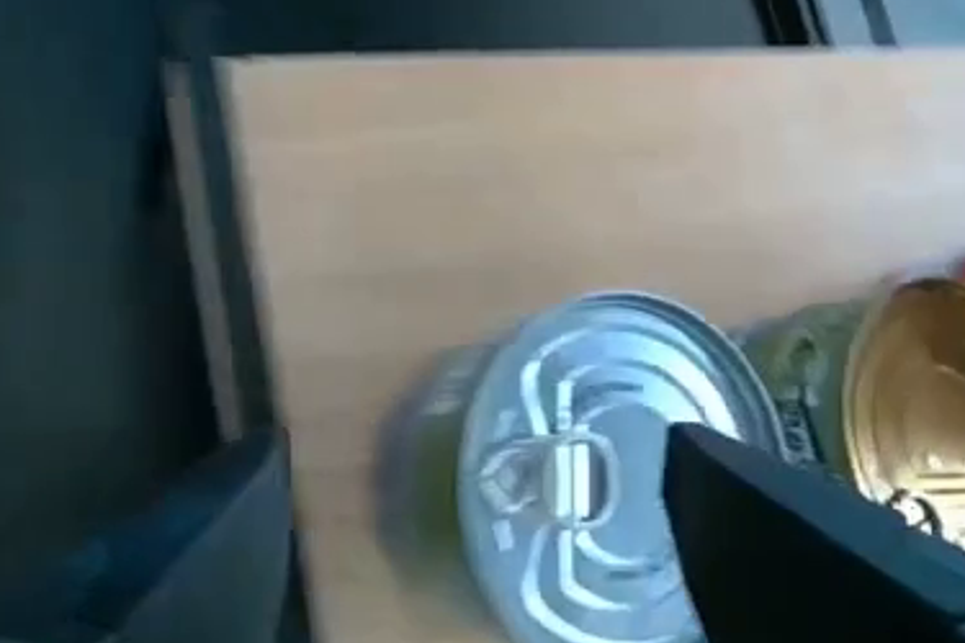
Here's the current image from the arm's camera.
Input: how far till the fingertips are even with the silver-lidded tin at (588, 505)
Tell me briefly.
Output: Roughly 8.7 cm ahead of the tips.
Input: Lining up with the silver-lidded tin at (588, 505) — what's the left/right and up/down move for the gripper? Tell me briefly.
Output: You'd go 3.4 cm right and 6.6 cm down.
